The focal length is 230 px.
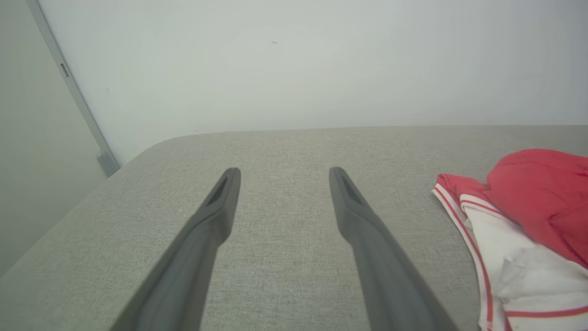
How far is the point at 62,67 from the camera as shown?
604 millimetres

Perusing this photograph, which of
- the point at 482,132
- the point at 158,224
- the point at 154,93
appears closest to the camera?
the point at 158,224

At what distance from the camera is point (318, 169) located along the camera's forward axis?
33.4 centimetres

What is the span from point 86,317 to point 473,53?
81.7 cm

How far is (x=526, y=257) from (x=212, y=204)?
0.795 feet

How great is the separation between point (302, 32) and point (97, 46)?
1.847 feet

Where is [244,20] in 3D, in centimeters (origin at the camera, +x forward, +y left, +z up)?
(53.8, 12.1, 33.0)

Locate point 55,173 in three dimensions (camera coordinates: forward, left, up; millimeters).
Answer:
(603, 677, -46)

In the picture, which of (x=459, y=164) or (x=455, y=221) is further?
(x=459, y=164)

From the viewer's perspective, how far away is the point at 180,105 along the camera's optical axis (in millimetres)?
668

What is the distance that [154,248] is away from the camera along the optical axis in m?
0.240

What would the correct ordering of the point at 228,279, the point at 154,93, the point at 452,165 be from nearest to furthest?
the point at 228,279, the point at 452,165, the point at 154,93

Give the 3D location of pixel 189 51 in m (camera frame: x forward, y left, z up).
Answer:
(0.585, 0.277, 0.278)

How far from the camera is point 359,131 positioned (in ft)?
1.461

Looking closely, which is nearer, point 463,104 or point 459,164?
point 459,164

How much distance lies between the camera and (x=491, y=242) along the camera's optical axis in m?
0.193

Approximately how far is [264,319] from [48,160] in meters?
0.775

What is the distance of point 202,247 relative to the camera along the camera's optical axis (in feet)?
0.225

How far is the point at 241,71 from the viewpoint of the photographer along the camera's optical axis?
602mm

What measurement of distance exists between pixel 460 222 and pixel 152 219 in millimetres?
356

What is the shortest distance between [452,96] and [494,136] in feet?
0.801

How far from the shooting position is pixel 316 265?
8.25 inches

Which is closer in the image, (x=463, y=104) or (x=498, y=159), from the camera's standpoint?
(x=498, y=159)
